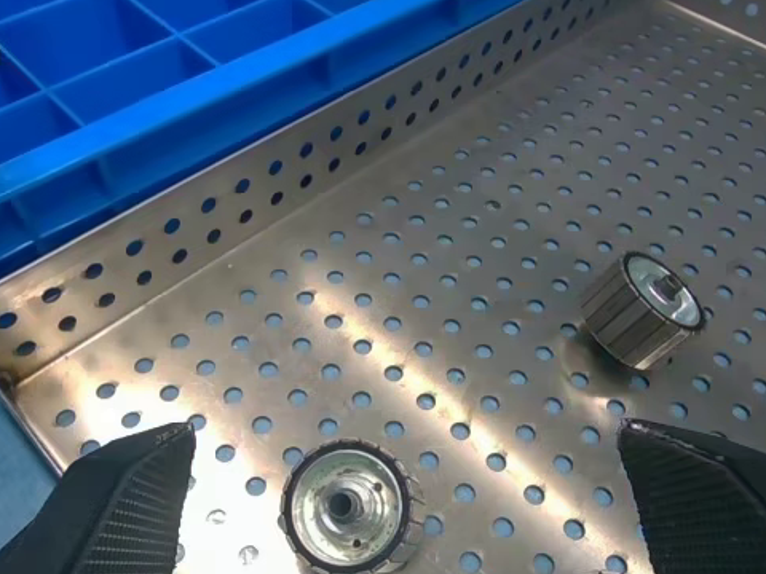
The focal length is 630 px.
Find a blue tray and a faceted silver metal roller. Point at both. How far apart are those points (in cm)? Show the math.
Blue tray: pixel (122, 88), depth ≈ 25.3 cm
Faceted silver metal roller: pixel (639, 308), depth ≈ 22.2 cm
Difference in the image plane ≈ 21.5 cm
Depth difference = 25.3 - 22.2 = 3.1 cm
Total distance = √(difference in the image plane² + depth difference²) = √(21.5² + 3.1²) = 21.7 cm
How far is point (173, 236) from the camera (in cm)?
23.1
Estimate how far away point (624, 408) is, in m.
0.237
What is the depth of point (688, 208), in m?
0.299
